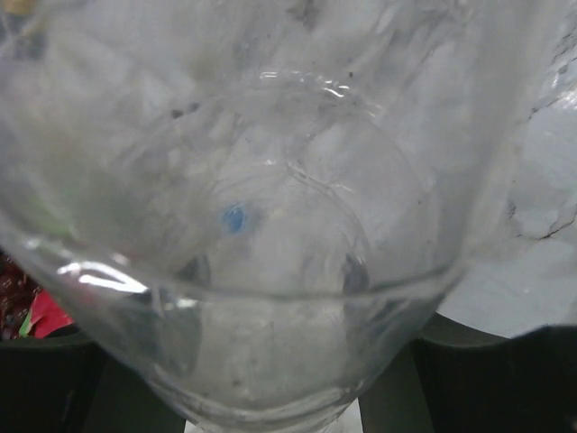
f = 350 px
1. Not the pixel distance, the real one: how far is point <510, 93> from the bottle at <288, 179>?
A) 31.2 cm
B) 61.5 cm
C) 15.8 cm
C) 15.8 cm
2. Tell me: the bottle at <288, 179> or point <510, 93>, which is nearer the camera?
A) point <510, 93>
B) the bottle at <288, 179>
A) point <510, 93>
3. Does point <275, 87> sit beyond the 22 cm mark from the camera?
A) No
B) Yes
B) Yes
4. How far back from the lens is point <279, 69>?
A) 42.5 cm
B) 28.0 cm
B) 28.0 cm
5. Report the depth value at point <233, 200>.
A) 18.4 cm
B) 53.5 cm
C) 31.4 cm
C) 31.4 cm
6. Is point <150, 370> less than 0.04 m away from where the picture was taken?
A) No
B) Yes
A) No
